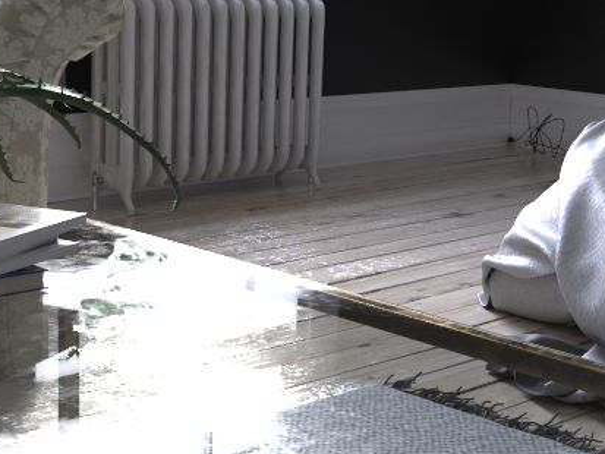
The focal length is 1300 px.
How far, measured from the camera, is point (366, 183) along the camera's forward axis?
5.59 m

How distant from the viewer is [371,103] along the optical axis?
6131 millimetres

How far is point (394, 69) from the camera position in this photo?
6239 millimetres

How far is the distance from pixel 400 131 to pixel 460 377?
510 centimetres

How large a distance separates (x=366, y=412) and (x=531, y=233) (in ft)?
7.51

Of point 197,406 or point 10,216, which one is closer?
point 197,406

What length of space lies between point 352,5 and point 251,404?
496cm

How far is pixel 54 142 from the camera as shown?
4.94m

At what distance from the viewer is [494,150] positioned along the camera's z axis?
22.0 ft

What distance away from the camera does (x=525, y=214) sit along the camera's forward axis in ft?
11.4

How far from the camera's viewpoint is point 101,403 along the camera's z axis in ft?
3.75

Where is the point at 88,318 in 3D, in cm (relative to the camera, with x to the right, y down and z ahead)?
(-23, 10, 140)

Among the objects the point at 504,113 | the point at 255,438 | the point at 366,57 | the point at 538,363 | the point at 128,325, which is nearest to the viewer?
the point at 255,438

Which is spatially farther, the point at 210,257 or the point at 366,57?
the point at 366,57

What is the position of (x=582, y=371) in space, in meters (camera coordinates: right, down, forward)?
(0.27, 0.14, 1.27)

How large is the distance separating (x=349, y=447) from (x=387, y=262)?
3.11m

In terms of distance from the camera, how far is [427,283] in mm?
3910

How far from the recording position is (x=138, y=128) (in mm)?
4978

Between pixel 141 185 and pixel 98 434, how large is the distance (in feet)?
12.5

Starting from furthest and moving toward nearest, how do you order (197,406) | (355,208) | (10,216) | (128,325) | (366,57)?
1. (366,57)
2. (355,208)
3. (10,216)
4. (128,325)
5. (197,406)

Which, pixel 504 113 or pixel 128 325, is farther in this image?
pixel 504 113

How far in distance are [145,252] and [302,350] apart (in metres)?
0.46

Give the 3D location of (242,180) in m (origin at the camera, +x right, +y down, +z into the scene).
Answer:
(-0.26, -0.20, 5.55)
